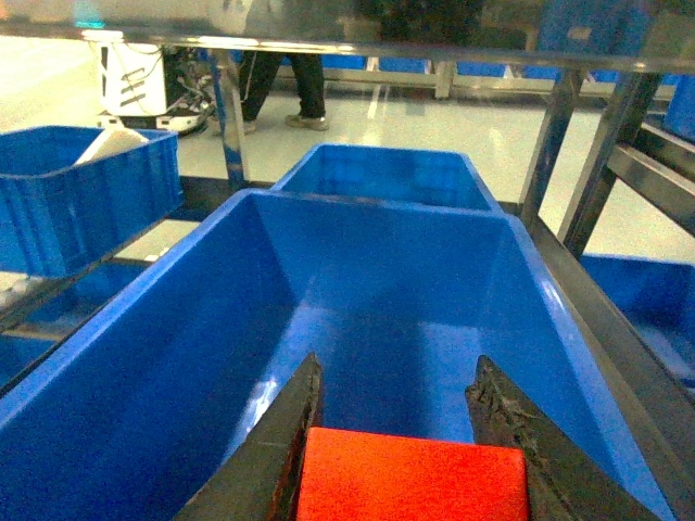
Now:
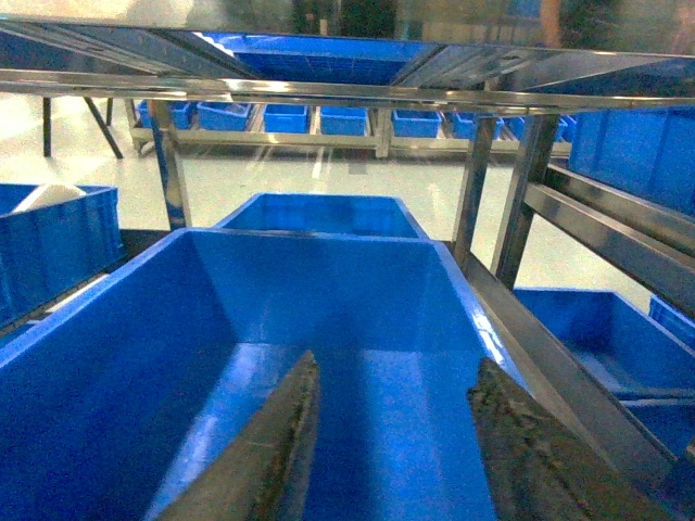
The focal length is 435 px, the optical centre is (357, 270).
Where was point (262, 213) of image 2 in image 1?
[320, 166]
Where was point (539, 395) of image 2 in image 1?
[605, 384]
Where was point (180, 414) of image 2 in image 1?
[243, 378]
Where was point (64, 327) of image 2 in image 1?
[138, 304]
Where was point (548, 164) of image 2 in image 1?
[643, 123]
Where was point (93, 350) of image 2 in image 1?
[165, 323]
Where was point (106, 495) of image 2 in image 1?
[178, 455]
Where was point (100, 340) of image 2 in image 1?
[170, 313]
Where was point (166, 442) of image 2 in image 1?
[230, 406]
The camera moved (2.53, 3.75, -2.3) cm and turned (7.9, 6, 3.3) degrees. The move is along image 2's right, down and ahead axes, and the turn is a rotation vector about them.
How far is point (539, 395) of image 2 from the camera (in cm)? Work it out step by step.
In image 1: (605, 384)
Lens distortion: small
With the camera's turn undone = (605, 384) rotated by (-7.9, -6, -3.3) degrees = (565, 429)
Parallax in y = 429 - 395 = 34 px
Pixels from centre = 429 - 270 = 159 px
Depth = (focal length * move down - pixels from centre * move ahead) / parallax = (435 * 3.75 - 159 * (-2.3)) / 34 = (1631.25 - (-365.7)) / 34 = 1996.95 / 34 = 58.7 cm
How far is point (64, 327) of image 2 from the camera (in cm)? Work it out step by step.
In image 1: (138, 304)
Lens distortion: small
With the camera's turn undone = (138, 304) rotated by (-7.9, -6, -3.3) degrees = (76, 385)
Parallax in y = 385 - 327 = 58 px
Pixels from centre = 385 - 270 = 115 px
Depth = (focal length * move down - pixels from centre * move ahead) / parallax = (435 * 3.75 - 115 * (-2.3)) / 58 = (1631.25 - (-264.5)) / 58 = 1895.75 / 58 = 32.7 cm
